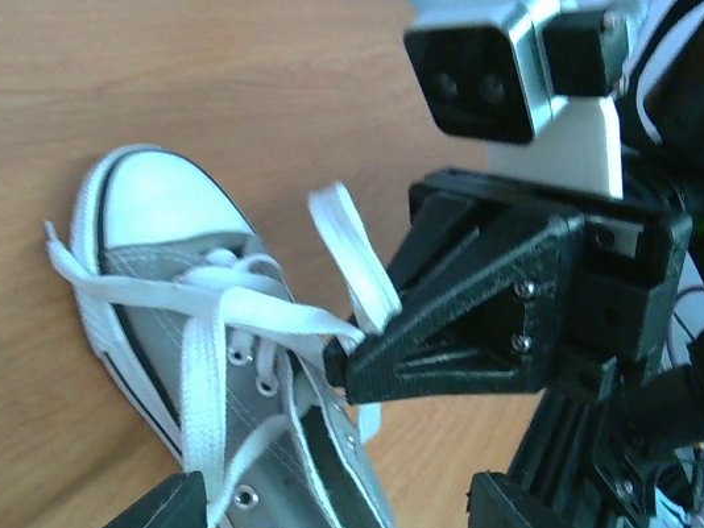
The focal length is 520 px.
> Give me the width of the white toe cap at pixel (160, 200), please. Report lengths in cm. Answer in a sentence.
A gripper closing on the white toe cap at pixel (160, 200) needs an opening of about 4.9 cm.
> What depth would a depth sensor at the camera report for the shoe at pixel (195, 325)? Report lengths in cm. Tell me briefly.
The shoe at pixel (195, 325) sits 13.3 cm from the camera.
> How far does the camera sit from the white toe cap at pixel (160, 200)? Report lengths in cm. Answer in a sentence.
The range from the camera to the white toe cap at pixel (160, 200) is 21.0 cm.
